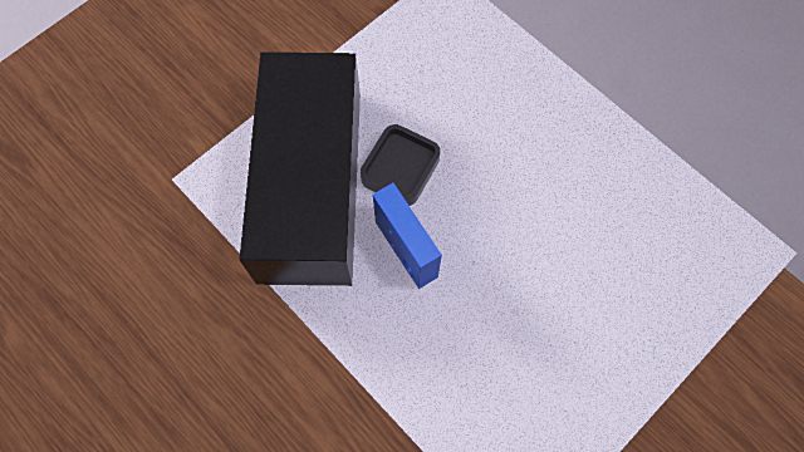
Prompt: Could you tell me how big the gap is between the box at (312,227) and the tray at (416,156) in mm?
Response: 5

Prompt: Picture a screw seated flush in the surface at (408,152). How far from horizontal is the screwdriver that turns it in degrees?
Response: 90

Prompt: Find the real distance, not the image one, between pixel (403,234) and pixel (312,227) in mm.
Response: 89

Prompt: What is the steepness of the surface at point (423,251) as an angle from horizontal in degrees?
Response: 0

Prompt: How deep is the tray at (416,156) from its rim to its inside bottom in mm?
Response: 14

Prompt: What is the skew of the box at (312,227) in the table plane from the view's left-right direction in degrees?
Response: 89

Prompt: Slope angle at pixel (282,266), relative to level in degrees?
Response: 90

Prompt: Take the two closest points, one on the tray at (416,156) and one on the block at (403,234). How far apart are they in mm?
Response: 10

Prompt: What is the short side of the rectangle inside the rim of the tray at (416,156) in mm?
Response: 59

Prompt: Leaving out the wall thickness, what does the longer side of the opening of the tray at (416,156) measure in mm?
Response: 68

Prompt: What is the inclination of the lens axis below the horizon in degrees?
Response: 69

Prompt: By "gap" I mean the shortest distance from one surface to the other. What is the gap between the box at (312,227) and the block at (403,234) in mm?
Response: 22

